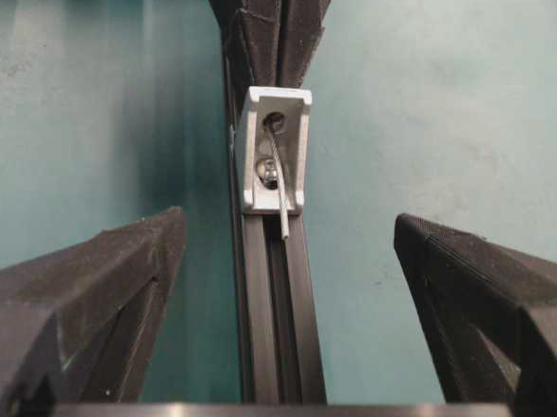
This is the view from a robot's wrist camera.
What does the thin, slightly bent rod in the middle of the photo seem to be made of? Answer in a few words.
Metal wire
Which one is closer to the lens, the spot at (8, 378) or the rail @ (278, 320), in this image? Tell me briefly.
It looks like the spot at (8, 378) is nearer.
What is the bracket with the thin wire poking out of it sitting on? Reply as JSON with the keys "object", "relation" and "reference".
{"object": "bracket", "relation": "on", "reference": "long grooved rail"}
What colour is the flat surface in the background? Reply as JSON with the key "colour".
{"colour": "teal green"}
